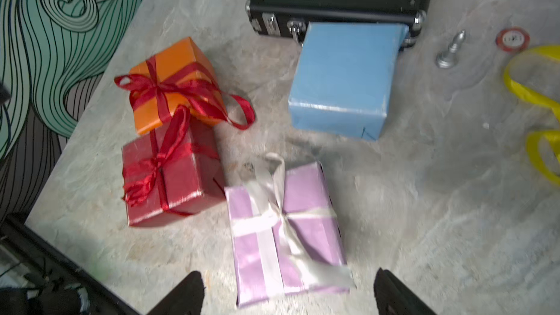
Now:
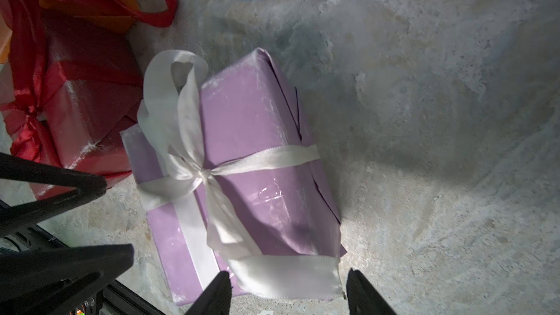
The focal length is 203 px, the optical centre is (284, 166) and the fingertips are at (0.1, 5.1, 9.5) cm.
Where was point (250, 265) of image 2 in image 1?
[308, 266]
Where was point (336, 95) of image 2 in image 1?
[344, 184]
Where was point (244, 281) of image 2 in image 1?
[305, 274]
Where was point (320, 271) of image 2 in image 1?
[344, 273]
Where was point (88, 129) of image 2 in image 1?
[199, 182]
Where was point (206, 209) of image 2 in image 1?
[279, 236]
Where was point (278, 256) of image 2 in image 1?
[321, 264]
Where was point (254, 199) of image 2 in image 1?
[308, 232]
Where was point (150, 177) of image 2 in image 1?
[244, 215]
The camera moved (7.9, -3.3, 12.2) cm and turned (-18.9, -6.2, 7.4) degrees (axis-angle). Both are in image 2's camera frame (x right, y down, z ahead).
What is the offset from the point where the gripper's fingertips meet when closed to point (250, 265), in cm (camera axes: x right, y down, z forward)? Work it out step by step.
Same point in image 1: (308, 266)
Lens distortion: small
With the camera's turn undone = (308, 266) rotated by (18.9, 6.2, -7.4) degrees = (335, 189)
Disparity in x = 335 − 250 = 85 px
Pixels from centre = 335 − 284 = 51 px
Depth = (focal length × move right − pixels from centre × move ahead) / disparity = (203 × 7.9 − 51 × 12.2) / 85 = (1603.7 − 622.2) / 85 = 981.5 / 85 = 11.5 cm
Right of the camera ≈ -1.9 cm
Down from the camera ≈ 5.2 cm
From the fingertips = (right, down, depth) − fingertips = (-1.9, 5.2, 11.5) − (0.1, 5.1, 9.5) = (-2.0, 0.1, 2.0) cm
Between the fingers? no
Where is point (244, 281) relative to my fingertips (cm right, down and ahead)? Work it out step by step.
Same point in image 1: (305, 274)
Lens distortion: small
With the camera's turn undone = (305, 274) rotated by (18.9, 6.2, -7.4) degrees = (333, 195)
Disparity in x = 333 − 244 = 89 px
Pixels from centre = 333 − 284 = 49 px
Depth = (focal length × move right − pixels from centre × move ahead) / disparity = (203 × 7.9 − 49 × 12.2) / 89 = (1603.7 − 597.8) / 89 = 1005.9 / 89 = 11.3 cm
Right of the camera ≈ -2.2 cm
Down from the camera ≈ 6.0 cm
From the fingertips = (right, down, depth) − fingertips = (-2.2, 6.0, 11.3) − (0.1, 5.1, 9.5) = (-2.3, 0.9, 1.8) cm
Between the fingers? maybe
